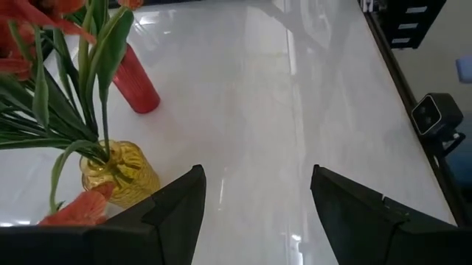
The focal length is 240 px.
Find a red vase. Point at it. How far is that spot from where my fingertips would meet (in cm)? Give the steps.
Where the fingertips would meet: pixel (260, 176), depth ≈ 11.0 cm
Red vase: pixel (131, 81), depth ≈ 40.2 cm
Forward = object depth - fingertip depth = 40.2 - 11.0 = 29.2 cm
Right of the fingertips ≈ -19.0 cm
Down from the fingertips ≈ -11.0 cm
Total distance = √(forward² + right² + down²) = √(29.2² + (-19.0)² + (-11.0)²) = 36.5 cm
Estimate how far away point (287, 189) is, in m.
0.318
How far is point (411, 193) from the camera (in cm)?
29.6
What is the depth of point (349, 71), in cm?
42.2
